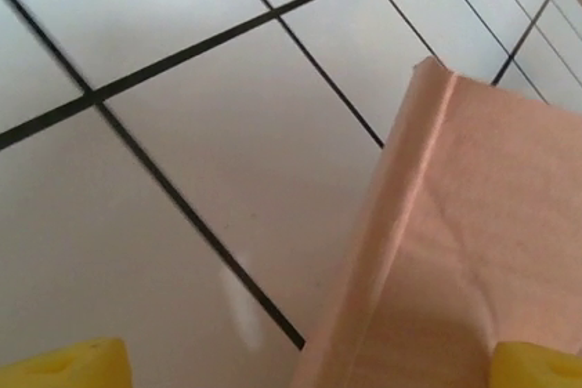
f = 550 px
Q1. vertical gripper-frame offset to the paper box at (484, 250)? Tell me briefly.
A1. 1.3 cm up.

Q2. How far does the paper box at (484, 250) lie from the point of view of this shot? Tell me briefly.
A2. Maybe 10.3 cm.

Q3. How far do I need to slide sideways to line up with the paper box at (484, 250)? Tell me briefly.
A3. Maybe 3.3 cm to the right.

